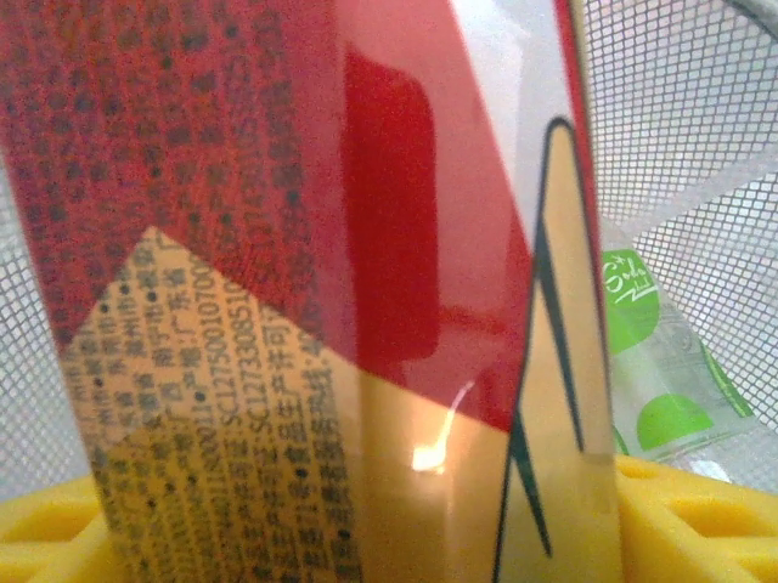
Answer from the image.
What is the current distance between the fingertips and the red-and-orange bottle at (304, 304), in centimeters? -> 5.5
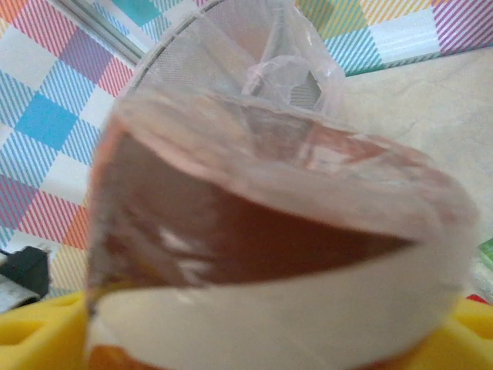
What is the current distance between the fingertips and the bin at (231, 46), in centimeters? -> 40.4
